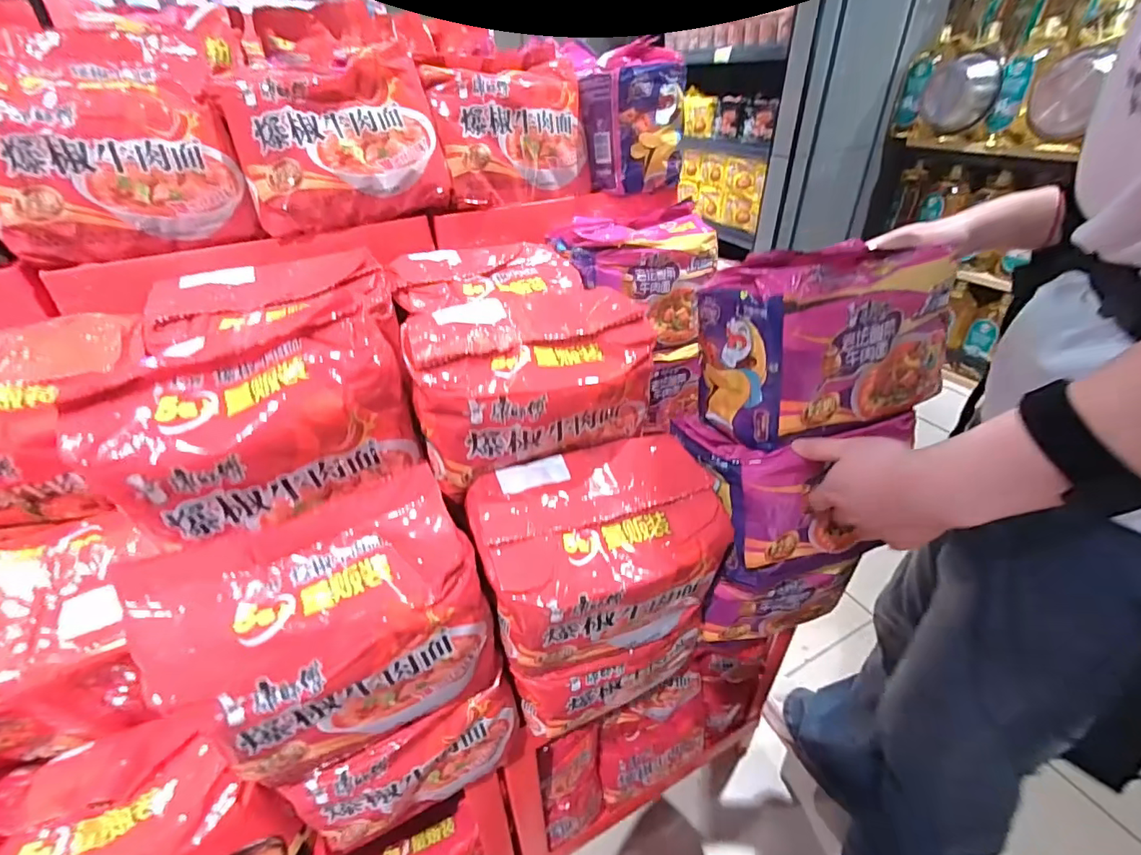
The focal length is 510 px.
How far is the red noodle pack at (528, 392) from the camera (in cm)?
43.9
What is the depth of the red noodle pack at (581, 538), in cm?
44.8
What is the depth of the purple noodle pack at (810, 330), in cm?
45.1
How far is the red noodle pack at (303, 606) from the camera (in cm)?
36.8
